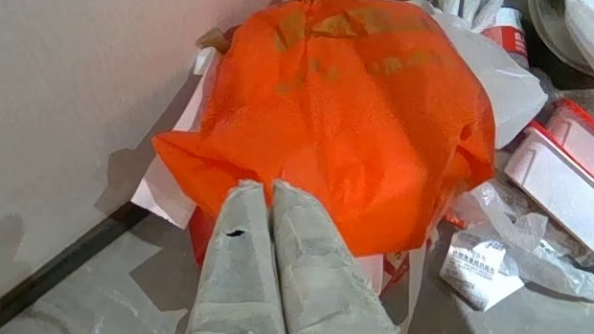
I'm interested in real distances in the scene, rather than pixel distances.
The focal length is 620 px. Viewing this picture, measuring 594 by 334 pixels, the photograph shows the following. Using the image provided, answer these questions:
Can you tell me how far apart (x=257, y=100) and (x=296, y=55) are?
0.154 feet

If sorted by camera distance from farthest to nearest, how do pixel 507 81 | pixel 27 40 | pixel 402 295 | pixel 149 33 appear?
pixel 402 295 > pixel 507 81 > pixel 149 33 > pixel 27 40

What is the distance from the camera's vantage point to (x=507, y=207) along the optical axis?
2.267ft

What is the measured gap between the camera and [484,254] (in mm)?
697

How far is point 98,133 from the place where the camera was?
0.488m

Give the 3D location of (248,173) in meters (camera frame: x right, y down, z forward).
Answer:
(-0.031, 0.005, 0.389)

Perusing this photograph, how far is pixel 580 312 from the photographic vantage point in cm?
72.0

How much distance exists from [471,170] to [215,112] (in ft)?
0.662

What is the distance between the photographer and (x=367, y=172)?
414mm

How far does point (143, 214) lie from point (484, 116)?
388 millimetres

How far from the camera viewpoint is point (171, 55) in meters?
0.480

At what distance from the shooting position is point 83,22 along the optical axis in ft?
1.212

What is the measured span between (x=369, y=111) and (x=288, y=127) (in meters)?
0.057

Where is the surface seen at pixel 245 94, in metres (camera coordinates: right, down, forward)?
(-0.036, -0.049, 0.433)

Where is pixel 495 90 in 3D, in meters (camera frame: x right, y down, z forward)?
(0.165, -0.063, 0.561)

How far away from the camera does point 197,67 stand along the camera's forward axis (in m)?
0.515

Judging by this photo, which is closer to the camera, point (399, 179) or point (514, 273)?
point (399, 179)

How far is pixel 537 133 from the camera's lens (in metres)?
0.683

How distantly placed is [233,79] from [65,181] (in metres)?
0.179

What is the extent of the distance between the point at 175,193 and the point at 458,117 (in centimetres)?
20.9

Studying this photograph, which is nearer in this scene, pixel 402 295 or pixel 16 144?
pixel 16 144

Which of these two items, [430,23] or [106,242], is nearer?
[430,23]

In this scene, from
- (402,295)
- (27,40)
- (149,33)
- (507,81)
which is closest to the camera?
(27,40)
